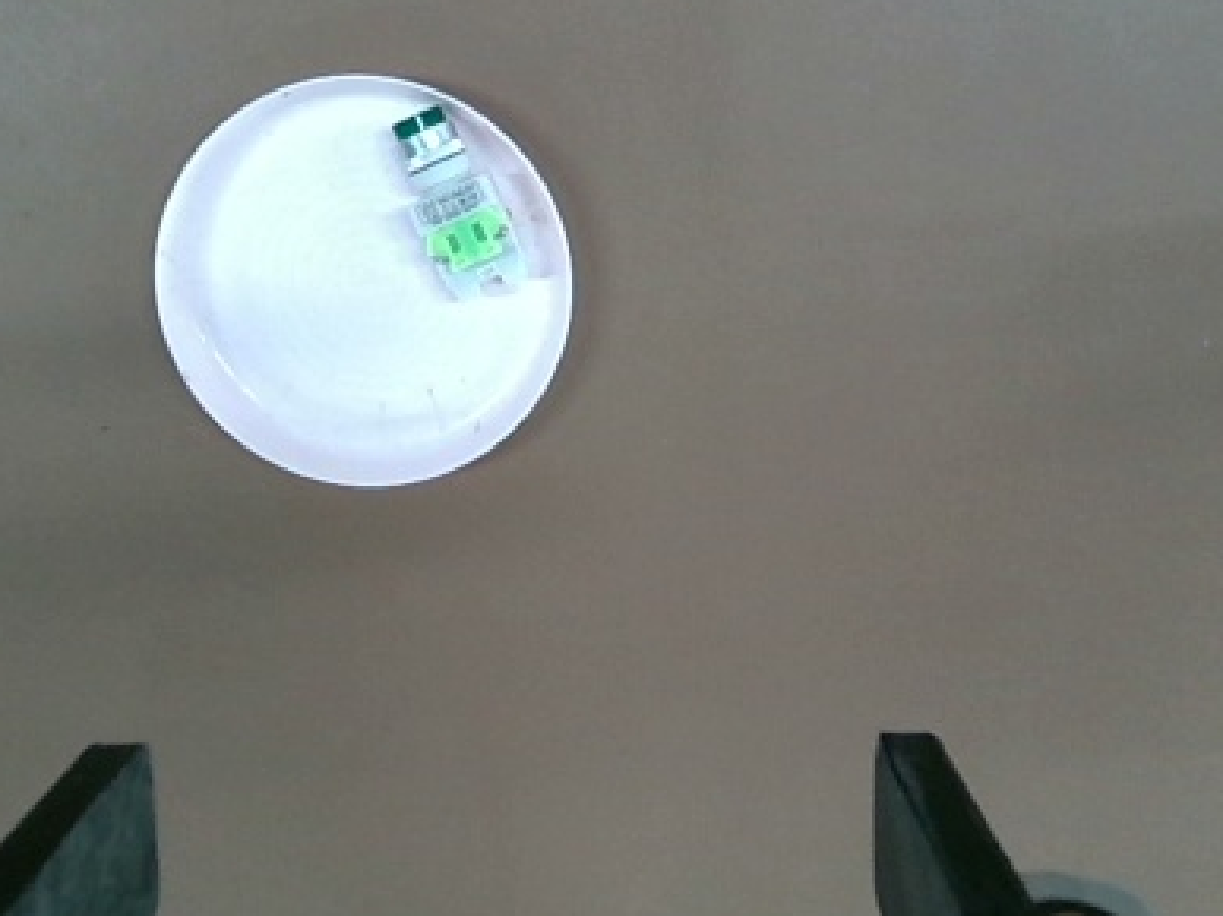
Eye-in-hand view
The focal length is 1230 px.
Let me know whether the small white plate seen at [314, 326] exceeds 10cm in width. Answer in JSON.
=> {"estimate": true}
